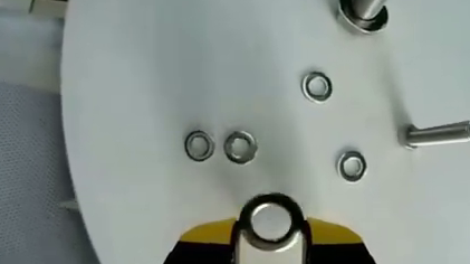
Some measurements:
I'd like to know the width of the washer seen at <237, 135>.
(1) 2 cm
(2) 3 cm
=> 1
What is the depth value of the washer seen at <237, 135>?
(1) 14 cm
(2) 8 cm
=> 1
